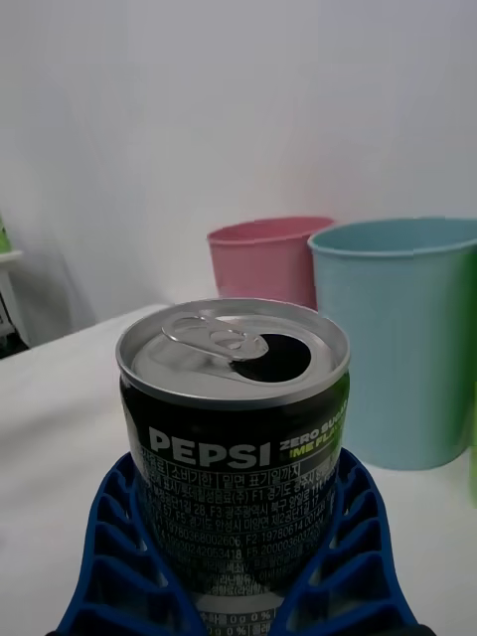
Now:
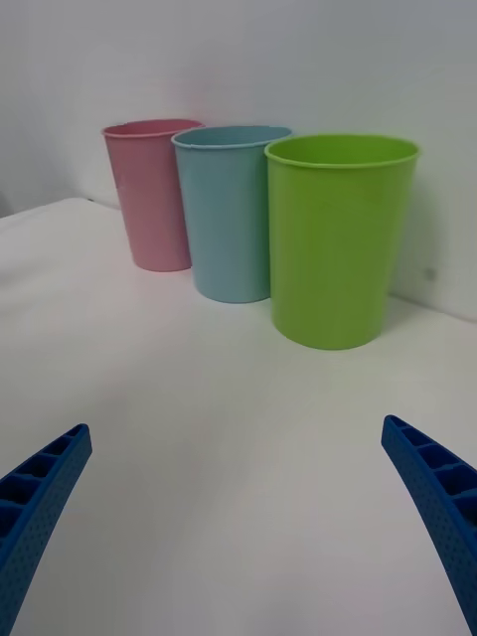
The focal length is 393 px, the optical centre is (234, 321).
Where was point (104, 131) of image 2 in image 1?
[209, 238]
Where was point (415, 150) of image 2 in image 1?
out of view
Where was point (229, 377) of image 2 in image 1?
out of view
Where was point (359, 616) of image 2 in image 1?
out of view
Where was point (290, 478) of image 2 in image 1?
out of view
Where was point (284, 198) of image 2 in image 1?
out of view
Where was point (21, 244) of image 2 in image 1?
[100, 367]
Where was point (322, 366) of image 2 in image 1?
out of view
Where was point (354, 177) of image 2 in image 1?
out of view
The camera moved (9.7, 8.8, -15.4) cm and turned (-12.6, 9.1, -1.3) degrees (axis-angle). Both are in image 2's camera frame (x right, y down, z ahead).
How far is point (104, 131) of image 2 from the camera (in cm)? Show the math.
Match in image 1: (209, 238)
Lens distortion: small
With the camera's turn undone = (209, 238) rotated by (12.6, -9.1, 1.3) degrees = (144, 137)
Shift in x = 144 - 104 = 40 px
Pixels from centre = 144 - 234 = -90 px
Depth = (focal length × move right - pixels from centre × move ahead) / shift = (393 × 9.7 - (-90) × (-15.4)) / 40 = (3812.1 - 1386) / 40 = 2426.1 / 40 = 60.7 cm
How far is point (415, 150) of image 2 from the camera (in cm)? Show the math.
Match in image 1: out of view, so can't triangulate
Estimated depth ≈ 40.8 cm
